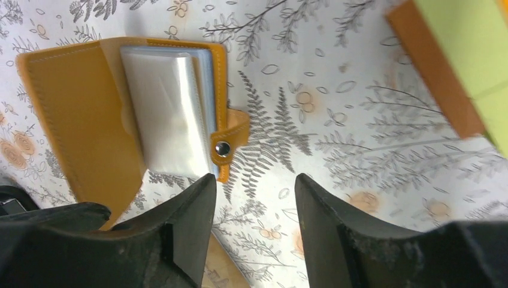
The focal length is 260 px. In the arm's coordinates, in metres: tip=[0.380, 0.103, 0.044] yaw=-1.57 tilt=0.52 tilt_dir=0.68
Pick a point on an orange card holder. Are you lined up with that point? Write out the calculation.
Orange card holder: pixel (78, 114)
Spot straight below the gripper: (274, 149)
Gap right in the image ≈ -0.101 m
Gap up in the image ≈ 0.035 m
Image right, in the arm's axes = (cos(yaw), sin(yaw)) = (cos(-1.57), sin(-1.57)) = (0.001, -1.000)
Image up, in the arm's axes = (-sin(yaw), cos(yaw)) = (1.000, 0.001)
Move = gap right × image right + gap up × image up = -0.101 × (0.001, -1.000) + 0.035 × (1.000, 0.001) = (0.035, 0.101) m
New position = tip + move = (0.380, 0.103) + (0.035, 0.101) = (0.415, 0.204) m
Length of the move = √(0.035² + 0.101²) = 0.107 m
Lined up (within 0.02 m)? 0.107 ≥ 0.02, so no
